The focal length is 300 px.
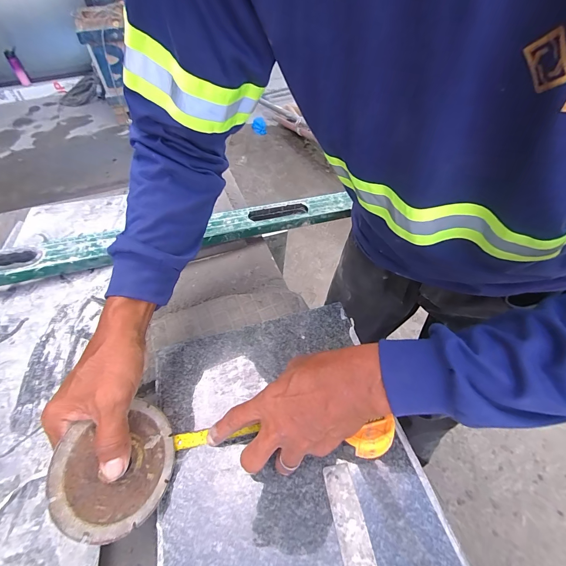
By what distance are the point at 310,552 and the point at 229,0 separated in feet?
1.46

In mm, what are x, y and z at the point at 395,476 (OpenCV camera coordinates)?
(110, 190, 293)

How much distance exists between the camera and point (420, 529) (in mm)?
268

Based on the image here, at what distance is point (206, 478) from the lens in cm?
29.8

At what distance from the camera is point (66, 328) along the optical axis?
0.41m

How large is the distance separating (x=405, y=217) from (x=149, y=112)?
272mm

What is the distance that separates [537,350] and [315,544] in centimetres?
24.3

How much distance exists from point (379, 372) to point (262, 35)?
282mm

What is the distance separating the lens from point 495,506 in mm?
926

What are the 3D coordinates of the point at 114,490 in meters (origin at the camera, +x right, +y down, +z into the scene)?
(-0.142, 0.175, 0.252)

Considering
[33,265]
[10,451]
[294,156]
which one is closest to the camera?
[10,451]

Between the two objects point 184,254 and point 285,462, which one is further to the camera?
point 184,254

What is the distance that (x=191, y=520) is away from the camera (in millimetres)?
278

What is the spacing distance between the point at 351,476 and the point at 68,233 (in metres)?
0.58

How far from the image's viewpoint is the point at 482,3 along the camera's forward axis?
0.14 m

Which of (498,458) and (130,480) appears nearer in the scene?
(130,480)

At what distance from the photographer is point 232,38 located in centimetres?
23.8

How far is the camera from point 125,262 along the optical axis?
300 mm

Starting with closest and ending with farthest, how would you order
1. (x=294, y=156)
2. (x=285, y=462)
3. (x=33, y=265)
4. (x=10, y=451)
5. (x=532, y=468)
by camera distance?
(x=285, y=462), (x=10, y=451), (x=33, y=265), (x=532, y=468), (x=294, y=156)

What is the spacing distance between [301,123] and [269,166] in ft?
1.16

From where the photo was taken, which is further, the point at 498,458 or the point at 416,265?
the point at 498,458

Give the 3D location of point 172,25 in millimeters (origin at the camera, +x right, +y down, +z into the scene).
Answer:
(-87, -203, 237)

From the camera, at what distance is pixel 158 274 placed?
315 millimetres
